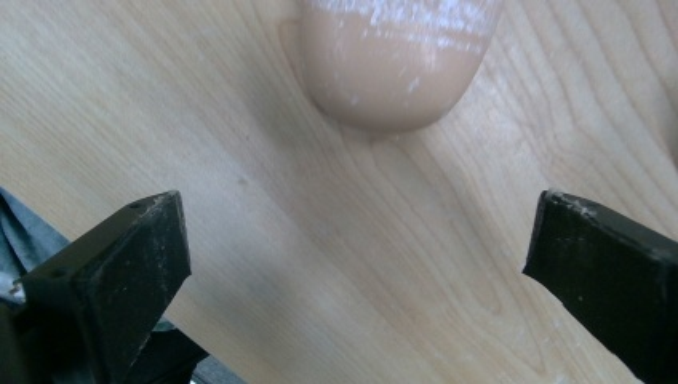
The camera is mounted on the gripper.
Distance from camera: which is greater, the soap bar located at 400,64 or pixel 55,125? Pixel 55,125 is the more distant one.
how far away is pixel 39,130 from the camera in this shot The depth is 13 centimeters.
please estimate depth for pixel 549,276 It's about 8 centimeters away.
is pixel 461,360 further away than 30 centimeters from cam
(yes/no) no
